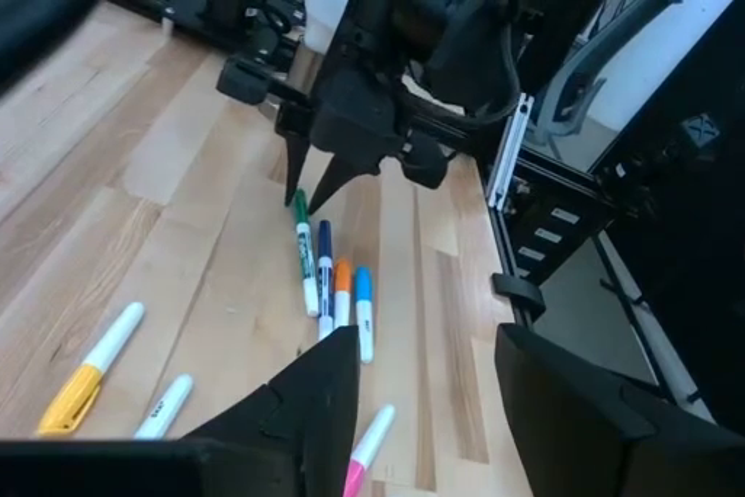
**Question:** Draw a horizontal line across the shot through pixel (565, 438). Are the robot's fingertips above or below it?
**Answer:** above

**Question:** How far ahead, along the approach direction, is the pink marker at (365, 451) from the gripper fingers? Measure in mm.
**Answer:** 129

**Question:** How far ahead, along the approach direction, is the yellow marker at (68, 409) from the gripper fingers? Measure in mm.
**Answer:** 94

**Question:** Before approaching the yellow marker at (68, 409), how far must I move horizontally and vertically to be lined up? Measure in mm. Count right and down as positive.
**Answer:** (-168, 89)

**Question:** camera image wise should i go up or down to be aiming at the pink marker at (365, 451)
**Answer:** down

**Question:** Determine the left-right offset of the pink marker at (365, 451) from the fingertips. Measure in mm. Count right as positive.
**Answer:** -25

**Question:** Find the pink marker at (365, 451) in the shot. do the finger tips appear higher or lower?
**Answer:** higher

